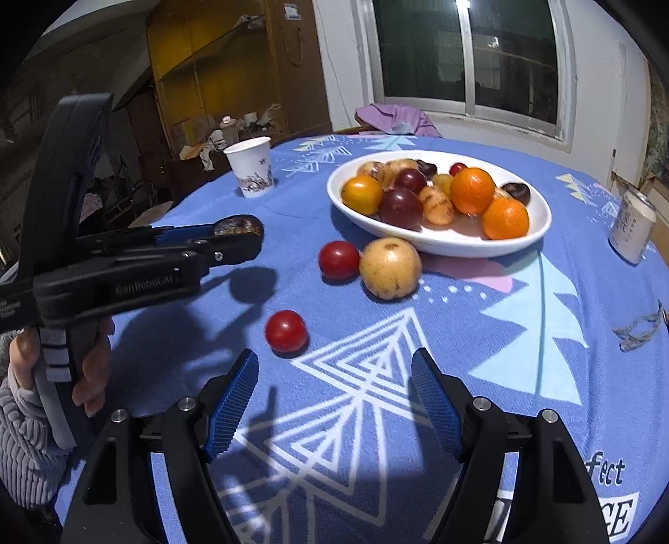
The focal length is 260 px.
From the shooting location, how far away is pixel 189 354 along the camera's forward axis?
16.8 centimetres

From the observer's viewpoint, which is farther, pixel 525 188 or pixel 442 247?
pixel 525 188

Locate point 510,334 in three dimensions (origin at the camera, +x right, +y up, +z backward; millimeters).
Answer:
(121, -34, -147)

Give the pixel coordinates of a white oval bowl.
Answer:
(531, 234)

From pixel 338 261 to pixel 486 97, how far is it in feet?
4.79

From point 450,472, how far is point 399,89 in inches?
65.60

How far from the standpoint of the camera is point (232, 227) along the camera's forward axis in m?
0.17

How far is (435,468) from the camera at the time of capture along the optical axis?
99 mm

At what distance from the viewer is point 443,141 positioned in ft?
1.58

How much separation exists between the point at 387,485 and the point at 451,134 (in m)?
1.46

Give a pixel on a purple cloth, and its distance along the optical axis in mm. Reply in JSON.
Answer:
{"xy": [397, 117], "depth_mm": 939}

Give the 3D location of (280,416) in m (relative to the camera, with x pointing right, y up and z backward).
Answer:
(-0.032, -0.075, -0.132)

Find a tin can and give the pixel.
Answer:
(631, 230)

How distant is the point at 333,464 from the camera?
108 millimetres

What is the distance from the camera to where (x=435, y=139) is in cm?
49.3

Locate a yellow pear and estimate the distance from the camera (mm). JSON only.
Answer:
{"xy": [391, 268], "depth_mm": 168}

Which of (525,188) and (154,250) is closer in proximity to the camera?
(154,250)

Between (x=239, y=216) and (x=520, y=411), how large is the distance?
0.23m

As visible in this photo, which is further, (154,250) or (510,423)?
(154,250)

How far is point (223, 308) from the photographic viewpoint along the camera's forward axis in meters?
0.20

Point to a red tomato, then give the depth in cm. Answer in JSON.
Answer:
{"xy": [338, 260], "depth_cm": 19.4}

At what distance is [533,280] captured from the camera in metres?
0.18
